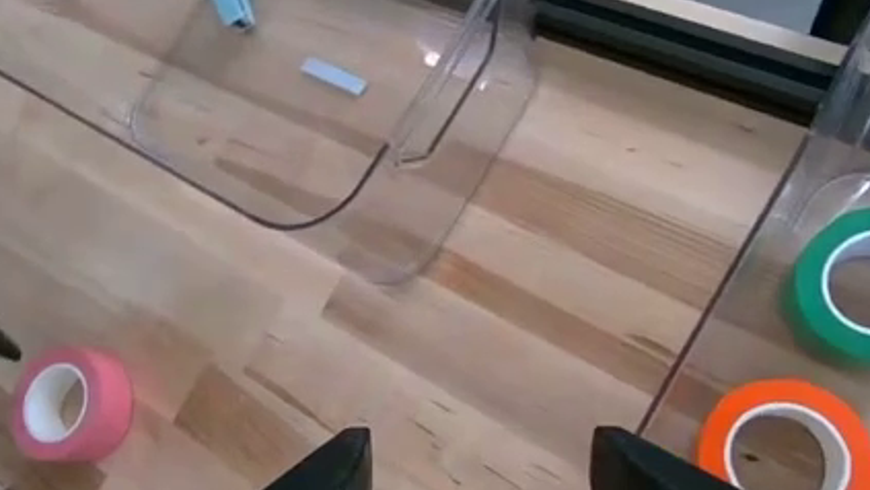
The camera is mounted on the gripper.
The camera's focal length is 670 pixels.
Scanning the photo from top to bottom, which of the pink tape roll or the light blue staple remover would you reach last?
Options: the light blue staple remover | the pink tape roll
-> the pink tape roll
If a finger tracing straight across the picture must touch the light blue staple remover before the pink tape roll, does it start from the right or left?
Options: left | right
-> right
Which direction, as seen by the camera, would carry the light blue staple remover toward the pink tape roll rather than away from it: left or right?
Options: left | right
-> left
